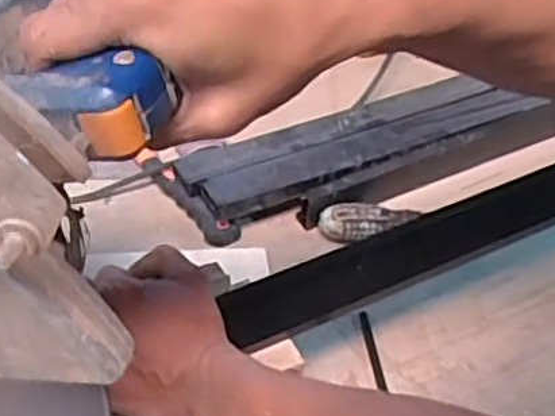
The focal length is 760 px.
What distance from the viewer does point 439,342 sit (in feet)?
2.27

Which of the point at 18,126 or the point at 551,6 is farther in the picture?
the point at 551,6

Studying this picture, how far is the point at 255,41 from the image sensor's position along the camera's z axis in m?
0.30

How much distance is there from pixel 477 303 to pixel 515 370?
0.233 ft

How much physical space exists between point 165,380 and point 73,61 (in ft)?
0.85

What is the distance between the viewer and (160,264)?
0.53m

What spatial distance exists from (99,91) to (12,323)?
0.10m

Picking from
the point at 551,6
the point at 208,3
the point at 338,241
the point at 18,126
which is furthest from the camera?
the point at 338,241

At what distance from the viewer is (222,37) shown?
290 mm

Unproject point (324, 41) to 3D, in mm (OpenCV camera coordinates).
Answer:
(18, -67, 310)

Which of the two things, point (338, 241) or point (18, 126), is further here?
point (338, 241)

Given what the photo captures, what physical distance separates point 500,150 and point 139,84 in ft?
2.13

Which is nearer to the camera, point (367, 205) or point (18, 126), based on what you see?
point (18, 126)

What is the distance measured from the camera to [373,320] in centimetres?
70.1

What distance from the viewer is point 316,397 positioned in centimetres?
40.9

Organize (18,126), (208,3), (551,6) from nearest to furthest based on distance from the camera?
(18,126)
(208,3)
(551,6)

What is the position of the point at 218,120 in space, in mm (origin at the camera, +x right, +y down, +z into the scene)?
(-25, -36, 313)

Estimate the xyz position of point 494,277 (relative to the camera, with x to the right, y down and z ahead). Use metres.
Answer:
(0.198, 0.064, 0.745)

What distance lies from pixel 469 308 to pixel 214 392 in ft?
1.08

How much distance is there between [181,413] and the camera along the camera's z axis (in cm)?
48.9

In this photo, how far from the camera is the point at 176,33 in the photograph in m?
0.28

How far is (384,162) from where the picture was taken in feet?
2.58
